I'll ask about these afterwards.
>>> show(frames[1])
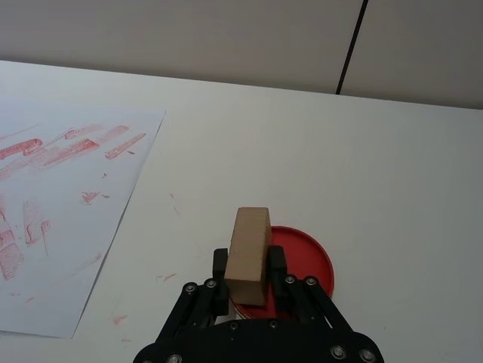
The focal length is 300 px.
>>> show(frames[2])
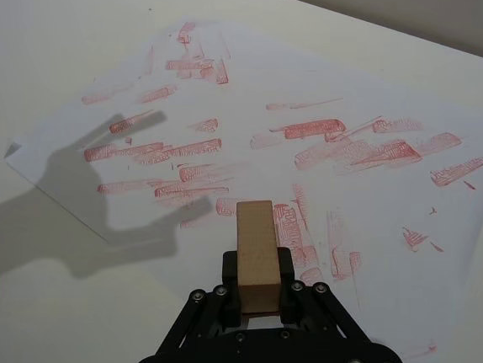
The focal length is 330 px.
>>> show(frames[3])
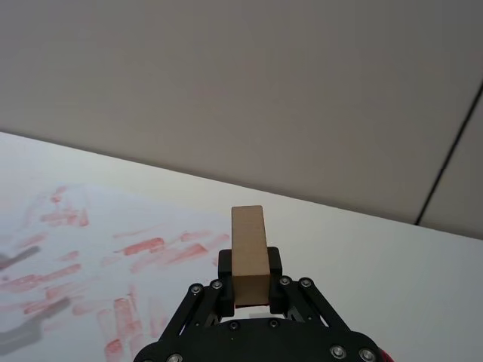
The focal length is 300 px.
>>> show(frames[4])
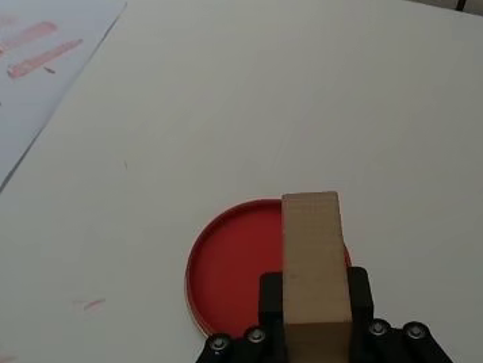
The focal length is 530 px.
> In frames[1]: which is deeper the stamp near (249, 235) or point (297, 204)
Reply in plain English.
Of the stamp near (249, 235) and point (297, 204), the more distant from the viewpoint is point (297, 204).
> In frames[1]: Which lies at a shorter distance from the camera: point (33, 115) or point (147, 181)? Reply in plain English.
Looking at point (33, 115) and point (147, 181), the camera sits closer to point (147, 181).
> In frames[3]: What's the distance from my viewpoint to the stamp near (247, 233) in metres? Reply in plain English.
Looking through the camera, the stamp near (247, 233) is about 0.162 meters away.
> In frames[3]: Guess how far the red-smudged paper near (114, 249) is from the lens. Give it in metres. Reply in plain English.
The estimated depth of the red-smudged paper near (114, 249) from the camera is 0.337 meters.
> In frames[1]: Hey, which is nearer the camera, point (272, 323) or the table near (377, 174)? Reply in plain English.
Looking at point (272, 323) and the table near (377, 174), what sits nearer the lens is point (272, 323).
